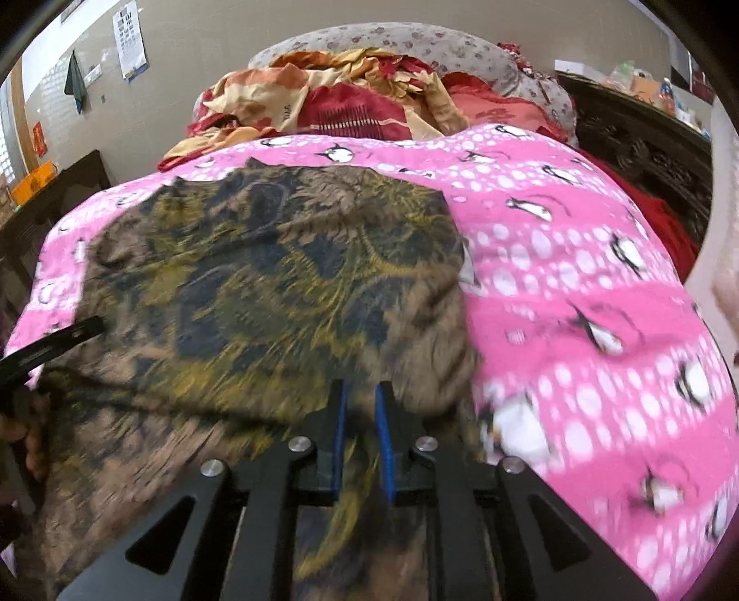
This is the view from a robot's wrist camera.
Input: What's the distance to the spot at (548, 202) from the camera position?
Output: 22.0 centimeters.
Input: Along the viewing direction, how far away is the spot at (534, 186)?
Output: 24.1 centimeters.
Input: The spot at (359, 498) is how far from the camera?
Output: 11.5 centimeters.
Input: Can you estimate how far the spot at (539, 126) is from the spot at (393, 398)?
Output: 81.7 centimeters.
